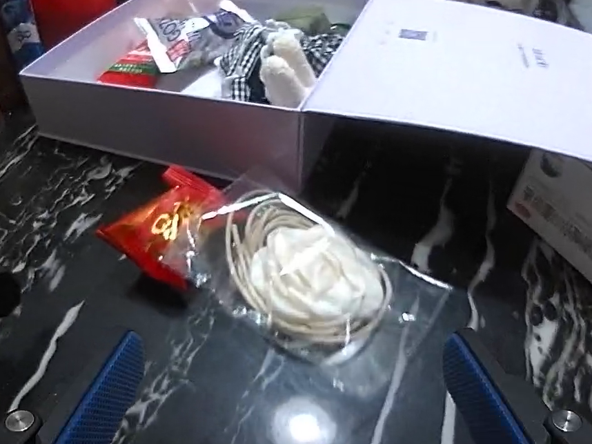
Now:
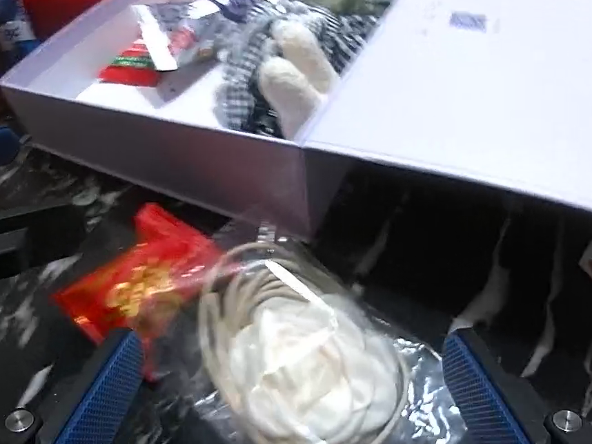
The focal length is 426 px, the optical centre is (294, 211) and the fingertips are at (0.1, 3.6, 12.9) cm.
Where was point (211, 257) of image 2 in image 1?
[226, 201]
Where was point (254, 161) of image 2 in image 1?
[260, 126]
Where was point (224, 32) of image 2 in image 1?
[211, 46]
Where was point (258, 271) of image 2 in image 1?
[267, 208]
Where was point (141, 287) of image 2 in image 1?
[179, 218]
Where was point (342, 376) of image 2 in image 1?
[341, 275]
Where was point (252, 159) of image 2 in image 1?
[258, 125]
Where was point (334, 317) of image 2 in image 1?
[329, 235]
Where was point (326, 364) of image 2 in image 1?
[328, 266]
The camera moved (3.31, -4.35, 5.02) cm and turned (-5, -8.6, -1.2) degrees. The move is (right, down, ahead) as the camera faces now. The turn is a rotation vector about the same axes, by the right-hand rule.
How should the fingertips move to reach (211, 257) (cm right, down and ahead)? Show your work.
Match in image 1: (226, 201)
Lens distortion: small
With the camera's turn undone = (226, 201) rotated by (5, 8.6, 1.2) degrees = (291, 163)
Disparity in y = 163 - 257 = -94 px
Pixels from centre = 163 - 211 = -48 px
Depth = (focal length × move down - pixels from centre × move ahead) / disparity = (426 × (-4.35) - (-48) × 5.02) / (-94) = (-1853.1 - (-240.96)) / (-94) = -1612.14 / (-94) = 17.2 cm
Right of the camera = (x - centre x) × depth / focal length = (211 - 294) × 17.2 / 426 = -3.4 cm
Down from the camera = (y - centre y) × depth / focal length = (257 - 211) × 17.2 / 426 = 1.9 cm
From the fingertips = (right, down, depth) - fingertips = (-3.4, 1.9, 17.2) - (0.1, 3.6, 12.9) = (-3.5, -1.7, 4.3) cm
Between the fingers? no
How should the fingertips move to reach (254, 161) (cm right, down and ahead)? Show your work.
Match in image 1: (260, 126)
Lens distortion: small
With the camera's turn undone = (260, 126) rotated by (5, 8.6, 1.2) degrees = (326, 86)
Disparity in y = 86 - 161 = -75 px
Pixels from centre = 86 - 211 = -125 px
Depth = (focal length × move down - pixels from centre × move ahead) / disparity = (426 × (-4.35) - (-125) × 5.02) / (-75) = (-1853.1 - (-627.5)) / (-75) = -1225.6 / (-75) = 16.3 cm
Right of the camera = (x - centre x) × depth / focal length = (254 - 294) × 16.3 / 426 = -1.5 cm
Down from the camera = (y - centre y) × depth / focal length = (161 - 211) × 16.3 / 426 = -1.9 cm
From the fingertips = (right, down, depth) - fingertips = (-1.5, -1.9, 16.3) - (0.1, 3.6, 12.9) = (-1.6, -5.5, 3.4) cm
Between the fingers? no
